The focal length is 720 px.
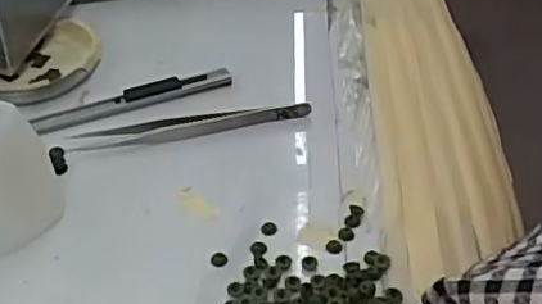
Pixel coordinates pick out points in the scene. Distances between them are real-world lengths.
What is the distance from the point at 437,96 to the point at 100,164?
0.597 feet

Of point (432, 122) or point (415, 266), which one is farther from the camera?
point (432, 122)

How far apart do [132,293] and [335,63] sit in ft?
0.61

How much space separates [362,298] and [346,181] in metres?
0.07

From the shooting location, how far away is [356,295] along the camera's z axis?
30.1 cm

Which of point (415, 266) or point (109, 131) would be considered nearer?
point (415, 266)

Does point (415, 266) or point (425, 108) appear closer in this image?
point (415, 266)

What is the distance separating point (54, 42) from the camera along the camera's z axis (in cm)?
45.7

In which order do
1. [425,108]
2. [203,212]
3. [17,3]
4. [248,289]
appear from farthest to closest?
[17,3] → [425,108] → [203,212] → [248,289]

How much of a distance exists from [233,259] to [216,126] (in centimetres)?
8.7

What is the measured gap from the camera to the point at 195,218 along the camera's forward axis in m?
0.34

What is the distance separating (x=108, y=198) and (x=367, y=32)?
0.19m

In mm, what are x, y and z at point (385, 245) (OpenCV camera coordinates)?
(51, 41, 326)

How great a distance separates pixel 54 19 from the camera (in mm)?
461

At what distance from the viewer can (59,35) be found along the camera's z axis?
45.8 cm

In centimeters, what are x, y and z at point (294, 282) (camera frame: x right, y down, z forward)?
(1.0, 5.5, 31.1)

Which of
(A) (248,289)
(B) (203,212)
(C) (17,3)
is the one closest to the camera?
(A) (248,289)

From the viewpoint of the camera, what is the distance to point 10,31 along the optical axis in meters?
0.43

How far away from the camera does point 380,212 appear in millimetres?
340

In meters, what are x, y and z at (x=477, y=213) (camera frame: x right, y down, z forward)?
(0.093, 0.027, 0.330)

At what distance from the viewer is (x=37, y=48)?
17.79 inches

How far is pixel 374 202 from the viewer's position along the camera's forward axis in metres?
0.34

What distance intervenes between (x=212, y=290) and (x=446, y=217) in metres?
0.11
